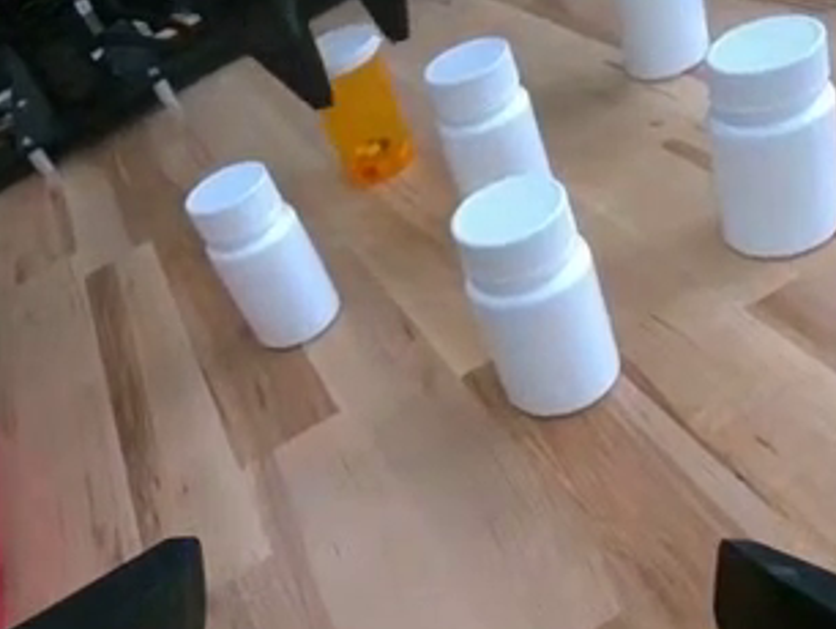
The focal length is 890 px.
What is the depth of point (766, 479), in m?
0.248
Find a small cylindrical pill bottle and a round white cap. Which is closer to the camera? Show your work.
Small cylindrical pill bottle: pixel (534, 293), depth ≈ 26.3 cm
Round white cap: pixel (468, 75), depth ≈ 34.1 cm
Compare the depths: 26.3 < 34.1
Closer to the camera: small cylindrical pill bottle
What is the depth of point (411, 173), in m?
0.452
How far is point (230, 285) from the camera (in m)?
0.367
